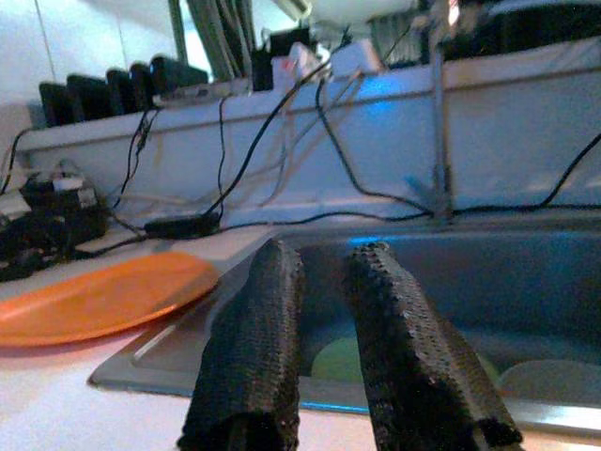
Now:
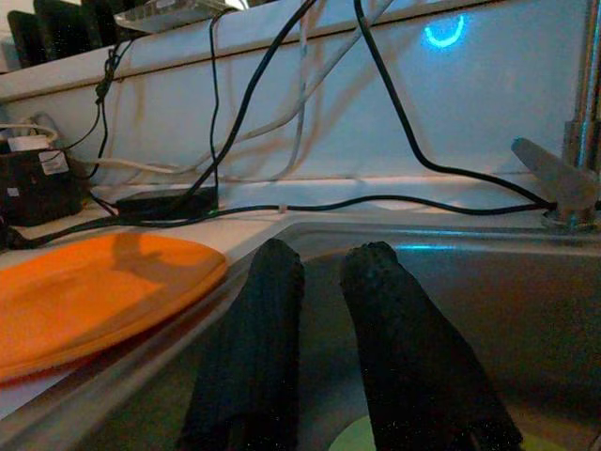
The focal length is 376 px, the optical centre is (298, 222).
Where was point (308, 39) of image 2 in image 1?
[286, 115]
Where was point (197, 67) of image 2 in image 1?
[205, 129]
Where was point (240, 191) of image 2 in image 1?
[237, 213]
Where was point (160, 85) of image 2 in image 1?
[177, 141]
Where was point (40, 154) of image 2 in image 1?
[78, 191]
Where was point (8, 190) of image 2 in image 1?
[56, 217]
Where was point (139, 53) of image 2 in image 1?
[163, 119]
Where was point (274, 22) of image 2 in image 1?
[264, 104]
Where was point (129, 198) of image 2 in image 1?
[155, 222]
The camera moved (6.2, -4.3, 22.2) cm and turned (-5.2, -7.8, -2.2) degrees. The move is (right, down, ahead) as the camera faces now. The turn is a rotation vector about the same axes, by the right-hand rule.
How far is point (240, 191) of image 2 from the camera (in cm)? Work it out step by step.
Same point in image 1: (237, 213)
Lens distortion: small
Corrected for the turn = (237, 213) rotated by (5.2, 7.8, 2.2) degrees = (290, 178)
Disparity in x = 290 − 240 = 50 px
Pixels from centre = 290 − 298 = -8 px
Depth = (focal length × move right − pixels from centre × move ahead) ÷ disparity = (376 × 6.2 − (-8) × 22.2) ÷ 50 = (2331.2 − (-177.6)) ÷ 50 = 2508.8 ÷ 50 = 50.2 cm
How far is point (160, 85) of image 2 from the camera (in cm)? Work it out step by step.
Same point in image 1: (177, 141)
Lens distortion: small
Corrected for the turn = (177, 141) rotated by (5.2, 7.8, 2.2) degrees = (233, 104)
Disparity in x = 233 − 160 = 73 px
Pixels from centre = 233 − 298 = -65 px
Depth = (focal length × move right − pixels from centre × move ahead) ÷ disparity = (376 × 6.2 − (-65) × 22.2) ÷ 73 = (2331.2 − (-1443)) ÷ 73 = 3774.2 ÷ 73 = 51.7 cm
